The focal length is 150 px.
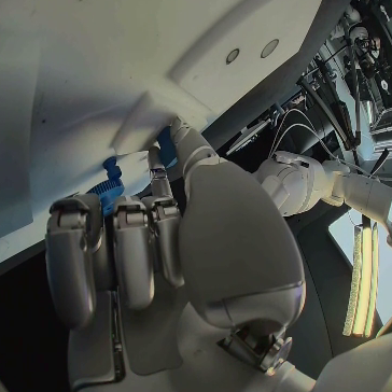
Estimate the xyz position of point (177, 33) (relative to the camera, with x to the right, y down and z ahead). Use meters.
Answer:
(-0.009, -0.067, 0.056)

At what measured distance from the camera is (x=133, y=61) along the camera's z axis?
0.055 meters

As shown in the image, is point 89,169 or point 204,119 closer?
point 89,169

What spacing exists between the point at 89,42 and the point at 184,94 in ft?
0.275

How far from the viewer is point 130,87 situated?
2.71 inches

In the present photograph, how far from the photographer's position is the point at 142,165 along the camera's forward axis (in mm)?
193

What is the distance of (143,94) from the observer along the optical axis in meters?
0.080

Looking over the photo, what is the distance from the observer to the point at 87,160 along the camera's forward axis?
0.093 meters

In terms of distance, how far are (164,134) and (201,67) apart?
0.194 ft

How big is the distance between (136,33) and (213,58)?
0.178 ft

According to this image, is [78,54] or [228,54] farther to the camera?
[228,54]

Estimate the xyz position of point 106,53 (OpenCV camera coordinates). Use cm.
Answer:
(-3.8, -4.8, 4.2)

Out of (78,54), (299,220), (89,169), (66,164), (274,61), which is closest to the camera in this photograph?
(78,54)

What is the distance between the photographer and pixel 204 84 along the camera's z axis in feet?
0.326

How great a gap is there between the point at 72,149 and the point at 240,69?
0.482 ft

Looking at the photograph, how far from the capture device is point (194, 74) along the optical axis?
8.3 centimetres

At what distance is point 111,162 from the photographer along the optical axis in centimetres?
11.8
